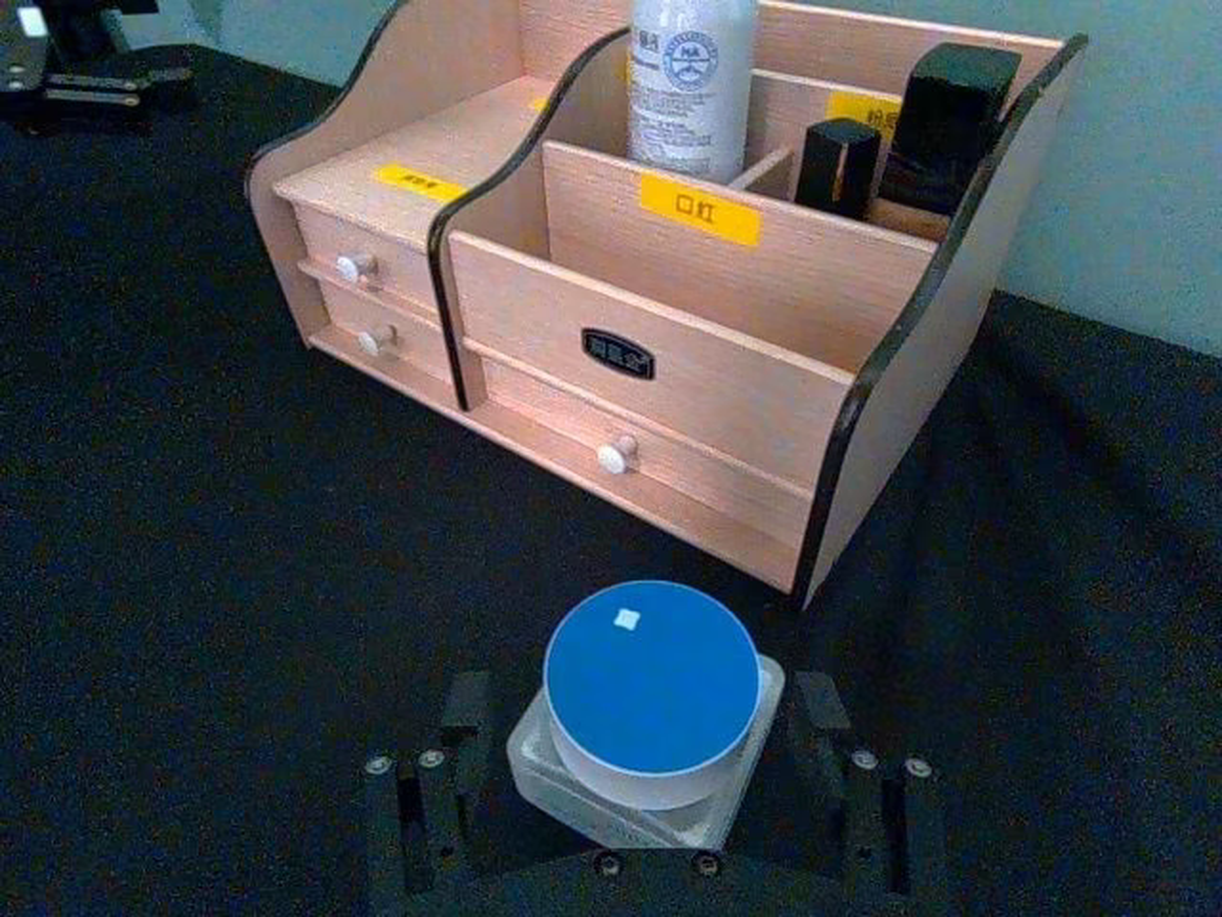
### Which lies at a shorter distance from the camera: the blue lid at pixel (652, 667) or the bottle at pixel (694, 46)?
the blue lid

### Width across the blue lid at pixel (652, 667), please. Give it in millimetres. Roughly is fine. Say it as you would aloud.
fifty-two millimetres

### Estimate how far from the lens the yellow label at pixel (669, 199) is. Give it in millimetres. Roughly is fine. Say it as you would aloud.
two hundred seventy-seven millimetres

